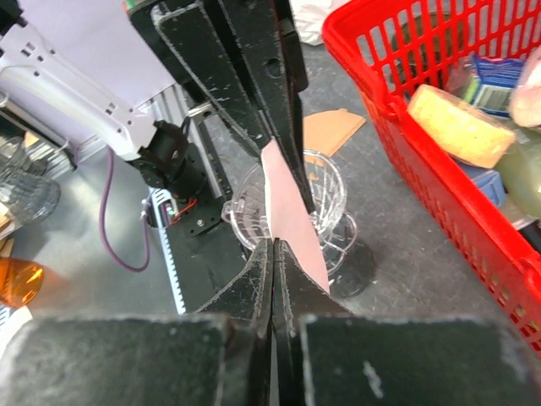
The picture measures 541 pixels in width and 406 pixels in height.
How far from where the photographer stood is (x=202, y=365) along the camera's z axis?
32 mm

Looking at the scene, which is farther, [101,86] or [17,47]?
[101,86]

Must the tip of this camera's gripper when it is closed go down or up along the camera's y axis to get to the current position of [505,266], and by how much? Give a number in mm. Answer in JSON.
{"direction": "down", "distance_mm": 27}

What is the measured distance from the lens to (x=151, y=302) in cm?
57.5

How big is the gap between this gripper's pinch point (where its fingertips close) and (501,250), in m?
0.15

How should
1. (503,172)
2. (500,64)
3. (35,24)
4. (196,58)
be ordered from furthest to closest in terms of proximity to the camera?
(35,24), (500,64), (503,172), (196,58)

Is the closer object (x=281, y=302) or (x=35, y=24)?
(x=281, y=302)

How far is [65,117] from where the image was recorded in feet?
2.61

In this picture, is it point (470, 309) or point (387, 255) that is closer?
point (470, 309)

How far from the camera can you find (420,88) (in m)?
0.38

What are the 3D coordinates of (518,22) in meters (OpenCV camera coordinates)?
(0.289, -0.211, 0.414)

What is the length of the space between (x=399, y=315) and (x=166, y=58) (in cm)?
38.3

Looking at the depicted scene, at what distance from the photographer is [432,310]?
0.42 metres

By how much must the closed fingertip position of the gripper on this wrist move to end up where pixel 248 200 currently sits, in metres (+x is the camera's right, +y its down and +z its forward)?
(-0.021, -0.021, 0.188)

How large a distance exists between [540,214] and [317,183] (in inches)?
8.72

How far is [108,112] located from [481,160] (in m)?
0.44

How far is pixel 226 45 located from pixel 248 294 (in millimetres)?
127

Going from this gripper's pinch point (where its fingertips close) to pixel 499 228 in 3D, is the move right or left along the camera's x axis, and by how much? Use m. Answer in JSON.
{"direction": "right", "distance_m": 0.136}

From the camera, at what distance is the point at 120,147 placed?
19.83 inches

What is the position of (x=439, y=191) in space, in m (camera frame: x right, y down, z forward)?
(0.151, -0.010, 0.321)

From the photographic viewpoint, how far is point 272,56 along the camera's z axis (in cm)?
17.1

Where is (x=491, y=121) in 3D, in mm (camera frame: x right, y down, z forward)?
(217, -80, 351)

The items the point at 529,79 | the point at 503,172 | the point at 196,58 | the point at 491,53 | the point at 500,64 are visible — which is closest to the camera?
the point at 196,58

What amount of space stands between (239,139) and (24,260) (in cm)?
67.8

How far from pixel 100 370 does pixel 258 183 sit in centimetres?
31.1

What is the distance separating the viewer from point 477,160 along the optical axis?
0.34 m

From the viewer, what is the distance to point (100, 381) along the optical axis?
1.22 inches
